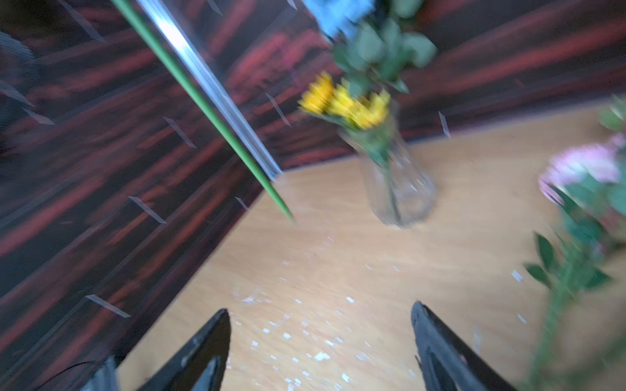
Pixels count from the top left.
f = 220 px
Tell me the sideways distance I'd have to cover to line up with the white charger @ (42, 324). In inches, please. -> not in this picture
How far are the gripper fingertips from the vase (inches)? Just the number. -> 11.7
